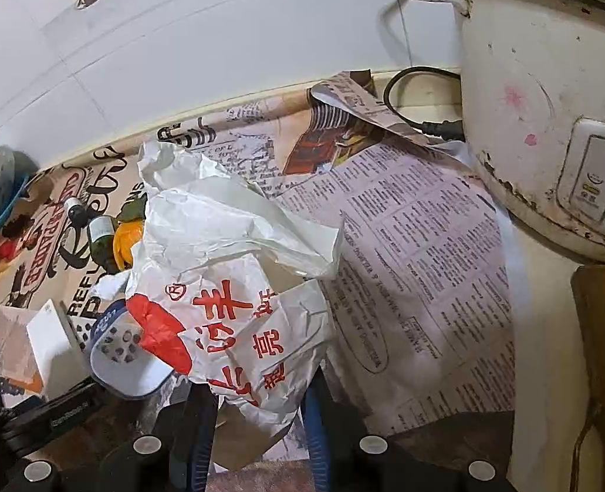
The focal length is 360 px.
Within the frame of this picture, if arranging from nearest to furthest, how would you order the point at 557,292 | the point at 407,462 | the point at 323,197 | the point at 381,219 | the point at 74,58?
the point at 407,462
the point at 557,292
the point at 381,219
the point at 323,197
the point at 74,58

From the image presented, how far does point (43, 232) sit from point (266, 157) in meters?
0.39

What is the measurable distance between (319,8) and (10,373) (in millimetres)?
549

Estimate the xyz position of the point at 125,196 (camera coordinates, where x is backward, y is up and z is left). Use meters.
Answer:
(-0.445, 0.073, 0.237)

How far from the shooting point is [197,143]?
1.551 feet

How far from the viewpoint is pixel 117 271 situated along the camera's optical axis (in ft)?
1.08

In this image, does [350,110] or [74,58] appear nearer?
[350,110]

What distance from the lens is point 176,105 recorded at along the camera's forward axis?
454 millimetres

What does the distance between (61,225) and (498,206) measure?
22.27 inches

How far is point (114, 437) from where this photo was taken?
23.0cm

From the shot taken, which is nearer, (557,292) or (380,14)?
(557,292)

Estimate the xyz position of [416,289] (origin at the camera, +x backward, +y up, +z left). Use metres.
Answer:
(-0.250, -0.030, -0.083)

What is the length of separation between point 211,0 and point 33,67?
30.9 centimetres

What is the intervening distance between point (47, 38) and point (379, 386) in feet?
1.89

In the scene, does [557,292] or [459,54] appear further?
[459,54]

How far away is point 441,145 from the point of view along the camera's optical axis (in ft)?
0.97

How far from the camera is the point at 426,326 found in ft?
0.75

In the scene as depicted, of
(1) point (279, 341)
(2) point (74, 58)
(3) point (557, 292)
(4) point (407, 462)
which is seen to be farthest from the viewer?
(2) point (74, 58)

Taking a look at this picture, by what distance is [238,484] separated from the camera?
0.19 metres

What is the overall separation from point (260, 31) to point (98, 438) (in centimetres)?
44.4

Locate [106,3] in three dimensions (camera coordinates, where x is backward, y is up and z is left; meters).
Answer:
(-0.324, 0.314, 0.225)

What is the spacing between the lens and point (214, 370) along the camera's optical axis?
0.09 metres

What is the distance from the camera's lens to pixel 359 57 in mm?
374
